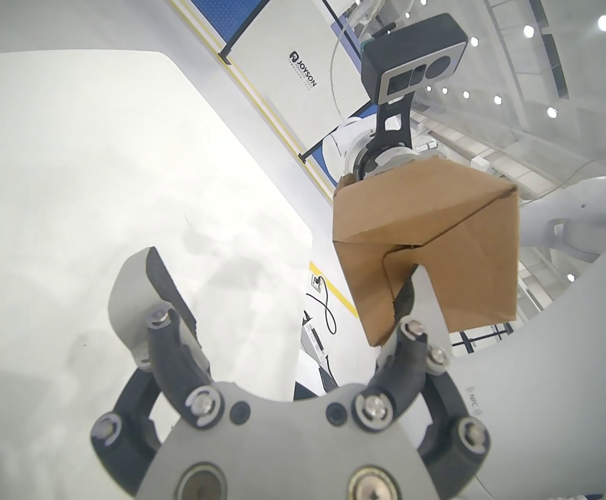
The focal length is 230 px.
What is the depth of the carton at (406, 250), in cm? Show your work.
Actual span ≈ 8.2 cm
Opposite edges: (340, 262), (518, 231)
Span in pixels = sqrt((518 - 340)^2 + (262 - 231)^2) = 181 px
Distance from the camera = focal length * actual span / span in pixels = 230 * 8.2 / 181 = 10.4 cm
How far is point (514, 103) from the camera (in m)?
3.842
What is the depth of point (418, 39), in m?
0.143
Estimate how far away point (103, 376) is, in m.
0.192
